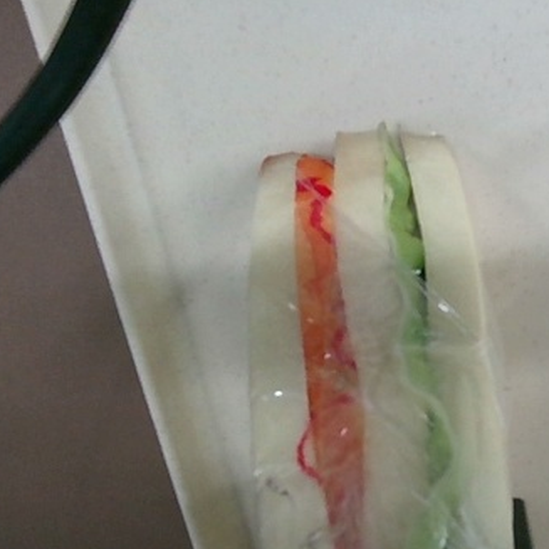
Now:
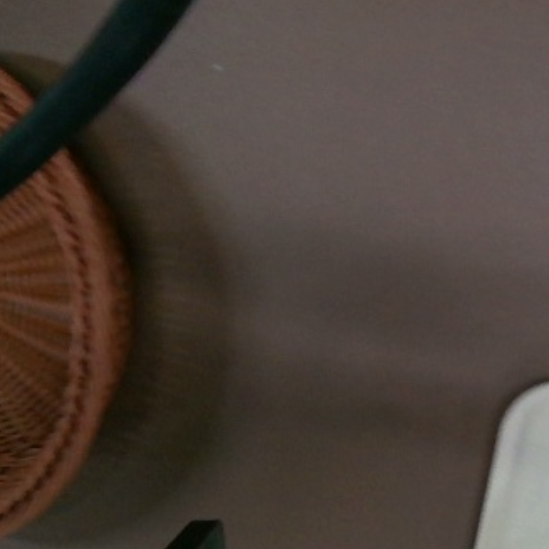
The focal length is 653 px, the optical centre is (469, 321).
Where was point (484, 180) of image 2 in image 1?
out of view
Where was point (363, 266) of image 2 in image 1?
out of view
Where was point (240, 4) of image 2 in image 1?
out of view
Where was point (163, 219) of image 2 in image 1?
out of view
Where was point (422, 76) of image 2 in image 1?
out of view
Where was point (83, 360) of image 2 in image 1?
out of view
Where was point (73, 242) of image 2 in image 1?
out of view
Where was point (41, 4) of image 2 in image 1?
out of view
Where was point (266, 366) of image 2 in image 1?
out of view
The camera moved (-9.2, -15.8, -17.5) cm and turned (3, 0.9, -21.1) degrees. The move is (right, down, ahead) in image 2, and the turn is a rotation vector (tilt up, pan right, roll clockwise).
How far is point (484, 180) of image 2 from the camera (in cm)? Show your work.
Same point in image 1: out of view, so can't triangulate
Estimated depth ≈ 32.7 cm
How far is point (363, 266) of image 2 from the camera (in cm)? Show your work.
Same point in image 1: out of view, so can't triangulate
Estimated depth ≈ 34.5 cm
